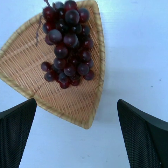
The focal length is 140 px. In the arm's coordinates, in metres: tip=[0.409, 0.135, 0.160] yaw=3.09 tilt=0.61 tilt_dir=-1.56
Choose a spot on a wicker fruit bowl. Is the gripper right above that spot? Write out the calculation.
Wicker fruit bowl: pixel (19, 66)
Where the gripper would land: (82, 76)
Offset right in the image ≈ -0.124 m
Offset up in the image ≈ 0.020 m
Image right, in the arm's axes = (cos(yaw), sin(yaw)) = (cos(3.09), sin(3.09)) = (-0.999, 0.052)
Image up, in the arm's axes = (-sin(yaw), cos(yaw)) = (-0.052, -0.999)
Move = offset right * image right + offset up * image up = -0.124 * (-0.999, 0.052) + 0.020 * (-0.052, -0.999) = (0.123, -0.026) m
New position = tip + move = (0.409, 0.135) + (0.123, -0.026) = (0.532, 0.109) m
Distance to move = sqrt(0.123^2 + (-0.026)^2) = 0.126 m
Lined up (within 0.02 m)? 0.126 >= 0.02, so no
